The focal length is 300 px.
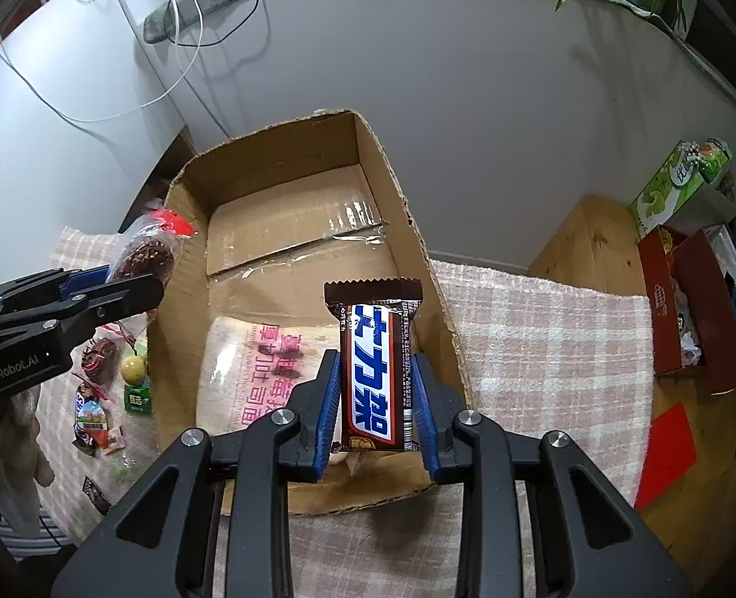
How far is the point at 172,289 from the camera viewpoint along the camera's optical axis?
183 mm

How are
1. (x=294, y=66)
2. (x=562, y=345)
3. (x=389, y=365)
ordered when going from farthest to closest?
(x=294, y=66) → (x=562, y=345) → (x=389, y=365)

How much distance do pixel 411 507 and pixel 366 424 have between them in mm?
112

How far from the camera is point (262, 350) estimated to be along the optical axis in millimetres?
167

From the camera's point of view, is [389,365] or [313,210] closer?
[389,365]

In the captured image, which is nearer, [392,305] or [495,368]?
[392,305]

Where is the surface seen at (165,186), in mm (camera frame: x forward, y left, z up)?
(639, 557, 300)

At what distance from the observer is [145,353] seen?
214mm

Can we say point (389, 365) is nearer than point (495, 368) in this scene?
Yes

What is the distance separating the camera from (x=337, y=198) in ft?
0.79

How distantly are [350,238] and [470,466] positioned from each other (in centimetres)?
19.0

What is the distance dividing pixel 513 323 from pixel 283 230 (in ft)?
0.63

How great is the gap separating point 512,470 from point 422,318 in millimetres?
122

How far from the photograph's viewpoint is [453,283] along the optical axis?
0.21 metres

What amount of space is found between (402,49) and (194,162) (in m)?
0.37

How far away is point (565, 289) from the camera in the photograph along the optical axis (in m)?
0.20

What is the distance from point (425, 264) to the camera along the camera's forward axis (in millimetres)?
152

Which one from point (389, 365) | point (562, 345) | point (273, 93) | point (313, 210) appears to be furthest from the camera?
point (273, 93)

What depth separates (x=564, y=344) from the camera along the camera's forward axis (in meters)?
0.19

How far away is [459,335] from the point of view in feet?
0.65

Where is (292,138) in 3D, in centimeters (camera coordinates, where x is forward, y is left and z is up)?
(22.0, 6.4, 13.4)

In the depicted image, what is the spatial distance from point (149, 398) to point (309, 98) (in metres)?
0.54

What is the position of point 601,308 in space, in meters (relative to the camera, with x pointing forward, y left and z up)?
(0.191, -0.190, -0.010)
